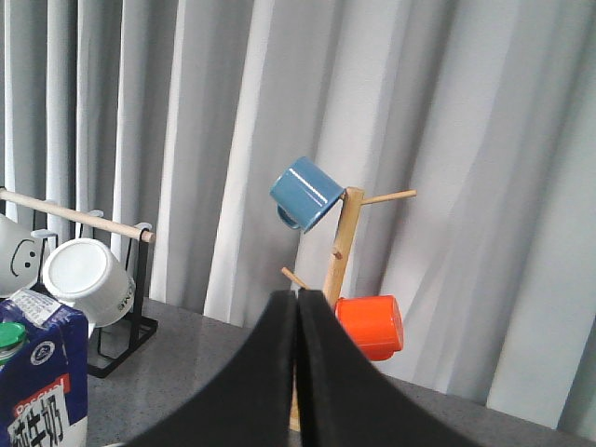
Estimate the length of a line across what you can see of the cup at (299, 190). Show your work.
Actual size ≈ 7.0 cm
Opposite edges: (282, 173), (323, 214)
Apparent size = √((323 − 282)² + (214 − 173)²) = 58 px
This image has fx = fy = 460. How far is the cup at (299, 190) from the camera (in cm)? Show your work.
Depth = focal length × actual size / apparent size = 460 × 7.0 / 58 = 55.5 cm
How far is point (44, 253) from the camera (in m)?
0.623
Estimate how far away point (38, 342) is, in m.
0.321
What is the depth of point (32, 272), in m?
0.606
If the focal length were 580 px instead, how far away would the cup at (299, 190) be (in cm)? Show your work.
Depth = focal length × actual size / apparent size = 580 × 7.0 / 58 = 70.0 cm
